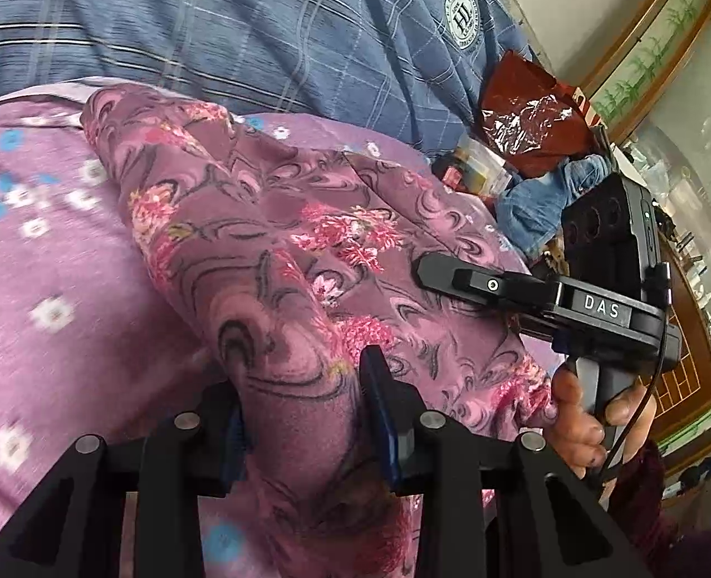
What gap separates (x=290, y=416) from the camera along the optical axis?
0.269 ft

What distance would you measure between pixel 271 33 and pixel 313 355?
35.4 cm

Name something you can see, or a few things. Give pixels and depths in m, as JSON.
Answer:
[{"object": "round crest", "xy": [462, 18], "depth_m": 0.453}, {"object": "crumpled red plastic bag", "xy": [533, 119], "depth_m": 0.600}, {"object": "mauve floral-print garment", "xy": [282, 259], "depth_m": 0.101}, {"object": "blue cloth", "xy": [544, 203], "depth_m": 0.626}]

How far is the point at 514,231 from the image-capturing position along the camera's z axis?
636mm

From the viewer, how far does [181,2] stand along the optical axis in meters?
0.20

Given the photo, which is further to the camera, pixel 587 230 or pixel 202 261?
pixel 587 230

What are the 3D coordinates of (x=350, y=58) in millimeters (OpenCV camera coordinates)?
(3, -292, 367)

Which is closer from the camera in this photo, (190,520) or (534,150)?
(190,520)

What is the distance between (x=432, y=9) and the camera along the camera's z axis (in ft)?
1.29

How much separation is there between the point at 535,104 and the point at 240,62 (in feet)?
2.02

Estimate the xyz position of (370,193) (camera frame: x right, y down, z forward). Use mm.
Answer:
(10, -58, 203)

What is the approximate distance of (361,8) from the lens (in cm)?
32.3

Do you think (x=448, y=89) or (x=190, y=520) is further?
(x=448, y=89)

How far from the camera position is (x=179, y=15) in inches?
8.25

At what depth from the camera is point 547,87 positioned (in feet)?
1.85

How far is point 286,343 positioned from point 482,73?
0.74 metres

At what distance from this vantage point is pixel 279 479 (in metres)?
0.08
